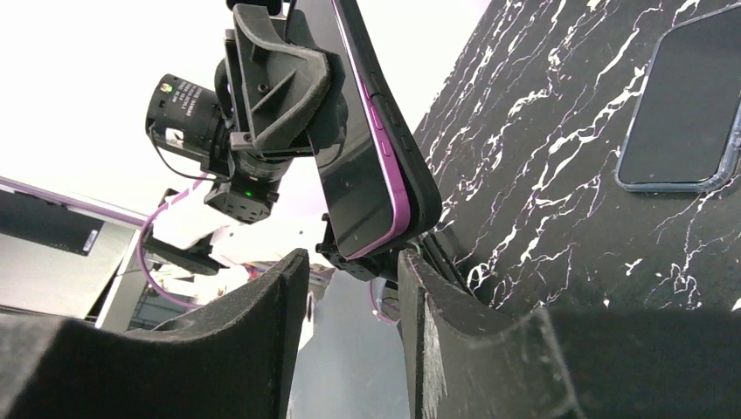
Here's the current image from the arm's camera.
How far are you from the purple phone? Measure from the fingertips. 3.6 centimeters away.
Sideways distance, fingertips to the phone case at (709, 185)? 24.1 centimeters right, more or less.
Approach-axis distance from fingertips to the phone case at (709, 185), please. Looks like 9.4 centimeters.
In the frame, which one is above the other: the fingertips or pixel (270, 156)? In the frame, pixel (270, 156) is above the fingertips.
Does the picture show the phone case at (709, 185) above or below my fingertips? The phone case at (709, 185) appears above the fingertips in the picture.
